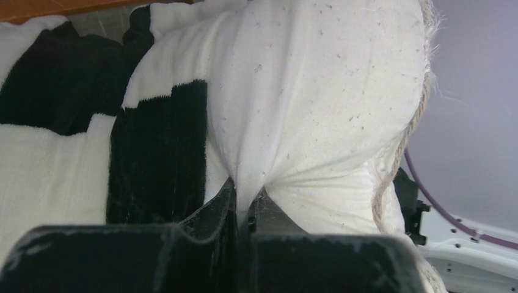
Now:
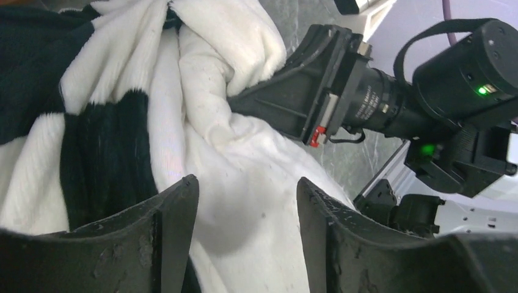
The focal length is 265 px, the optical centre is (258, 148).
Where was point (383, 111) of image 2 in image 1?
moved
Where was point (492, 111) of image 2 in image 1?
moved
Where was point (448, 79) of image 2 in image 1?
moved
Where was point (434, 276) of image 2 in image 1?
on the gripper
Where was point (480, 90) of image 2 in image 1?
moved
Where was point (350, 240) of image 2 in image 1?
on the gripper
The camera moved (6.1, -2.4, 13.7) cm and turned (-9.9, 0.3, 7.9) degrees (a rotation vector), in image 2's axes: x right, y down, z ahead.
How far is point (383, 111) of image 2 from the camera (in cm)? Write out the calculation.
Same point in image 1: it moved, so can't triangulate
Estimated depth ≈ 23.7 cm
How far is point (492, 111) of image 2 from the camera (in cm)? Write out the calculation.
Same point in image 1: it moved, so can't triangulate
Estimated depth ≈ 20.6 cm
